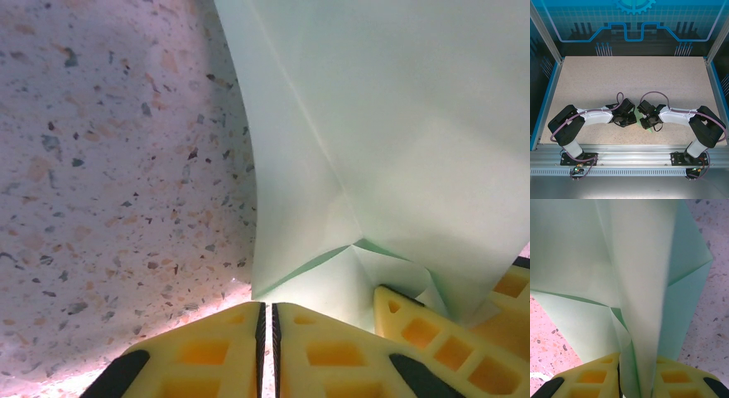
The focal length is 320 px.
For this image, is the point at (245, 100) less than 100 mm away from the camera? Return a boolean.
true
Report the depth value at the green paper at (389, 123). Measure in mm.
approx. 97 mm
Roughly how far is the point at (245, 100) from the green paper at (389, 123) in the actual scene in mm?
approx. 45 mm
what is distance of the point at (370, 215) to the camera
Measure in mm.
approx. 116 mm
Say whether the point at (404, 114) is located less than 39 mm from the camera that shot this. Return a boolean.
false
Find the distance between the point at (210, 279) and the camera. Measure in mm.
approx. 97 mm
